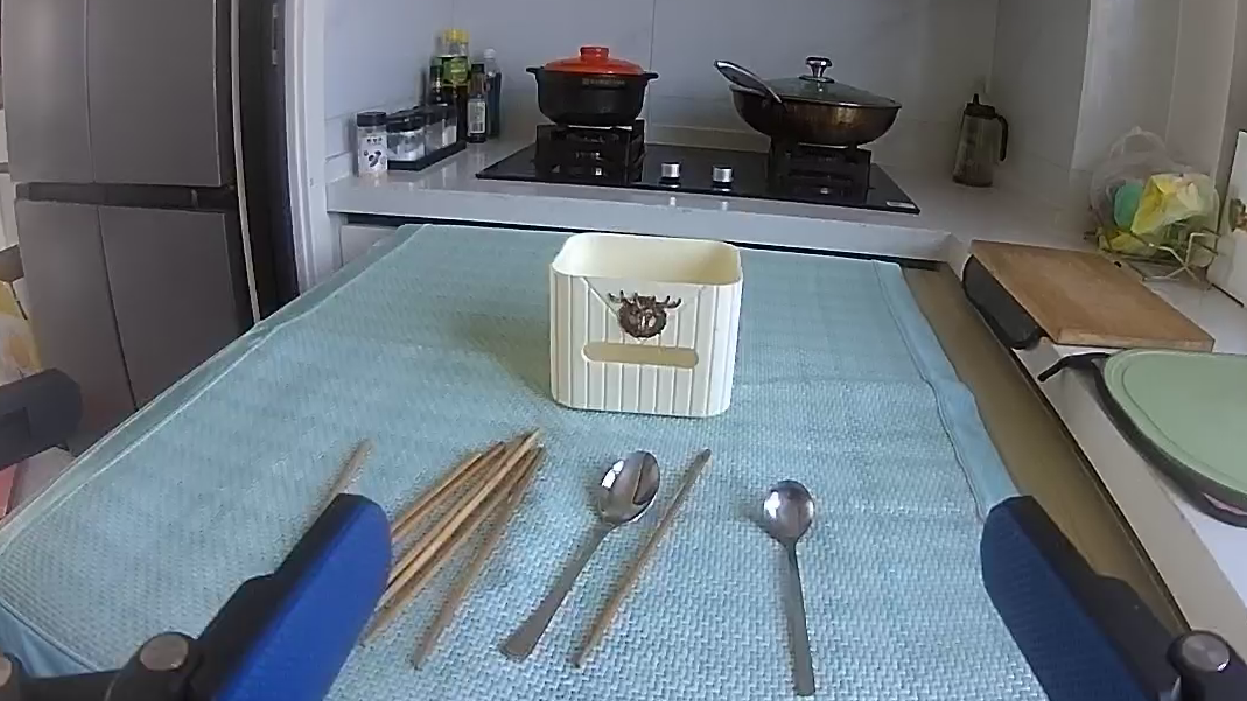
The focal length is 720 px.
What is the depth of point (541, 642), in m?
0.367
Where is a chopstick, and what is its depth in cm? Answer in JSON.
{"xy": [703, 455], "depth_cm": 55.1}
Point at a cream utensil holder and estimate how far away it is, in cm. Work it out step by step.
Pixel: (645, 313)
Opposite edges: (550, 318), (736, 331)
Apparent size = sqrt((736 - 550)^2 + (331 - 318)^2) = 186 px
Physical size: about 15.4 cm
Depth = focal length * physical size / apparent size = 720 * 15.4 / 186 = 59.6 cm
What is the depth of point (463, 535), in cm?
44.0
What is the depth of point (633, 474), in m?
0.496
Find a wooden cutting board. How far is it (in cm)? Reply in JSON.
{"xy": [1086, 302], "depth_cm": 71.2}
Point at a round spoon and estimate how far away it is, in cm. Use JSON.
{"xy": [632, 481], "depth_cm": 49.2}
